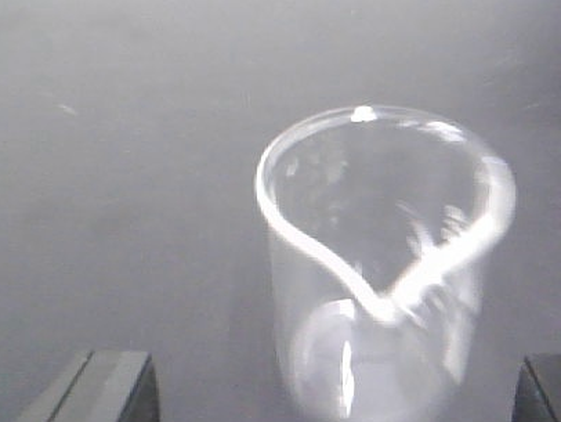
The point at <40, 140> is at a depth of 22.5 cm.
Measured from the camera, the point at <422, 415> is 14.2 cm away.
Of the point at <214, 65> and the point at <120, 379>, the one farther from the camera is the point at <214, 65>.
